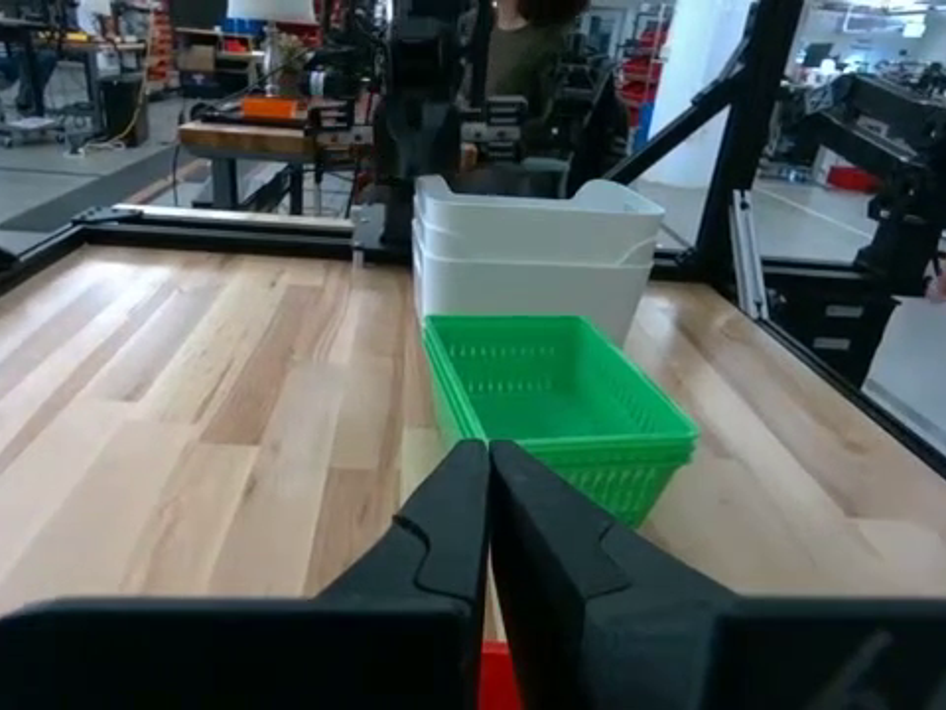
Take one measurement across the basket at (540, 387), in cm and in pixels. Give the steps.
Actual size ≈ 17.1 cm
Opposite edges: (424, 339), (688, 459)
Size in pixels = √((688 - 424)² + (459 - 339)²) = 290 px
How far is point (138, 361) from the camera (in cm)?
50.0
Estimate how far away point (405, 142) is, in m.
0.563
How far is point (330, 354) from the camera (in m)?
0.538
